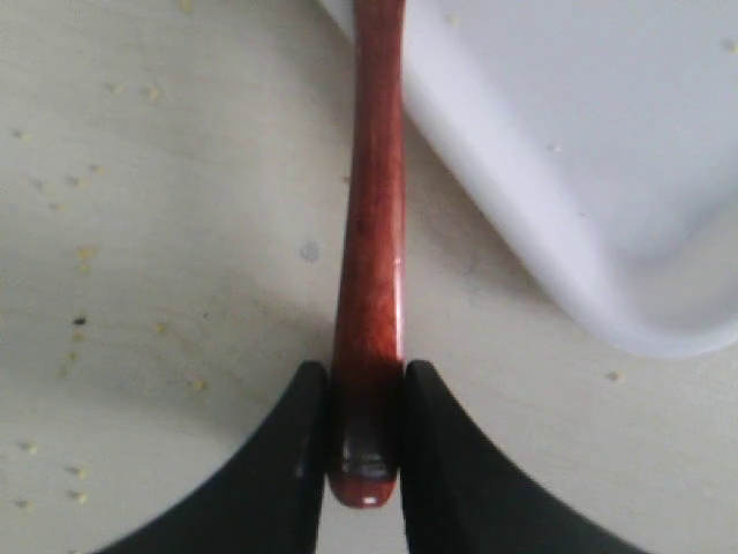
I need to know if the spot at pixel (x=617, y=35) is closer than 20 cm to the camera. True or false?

true

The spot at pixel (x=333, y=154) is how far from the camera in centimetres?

12.1 cm

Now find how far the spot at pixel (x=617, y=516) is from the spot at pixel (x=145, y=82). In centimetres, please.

14.6 cm

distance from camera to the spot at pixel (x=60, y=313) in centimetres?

12.1 cm

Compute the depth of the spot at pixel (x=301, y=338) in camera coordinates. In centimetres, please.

12.6 cm

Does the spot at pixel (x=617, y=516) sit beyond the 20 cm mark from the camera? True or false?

false

